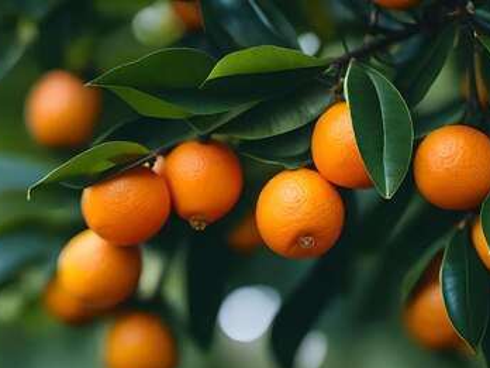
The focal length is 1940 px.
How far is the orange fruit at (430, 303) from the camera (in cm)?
126.7
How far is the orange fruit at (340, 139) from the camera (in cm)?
114.0
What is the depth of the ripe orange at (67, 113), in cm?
136.6
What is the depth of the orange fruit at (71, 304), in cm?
138.1
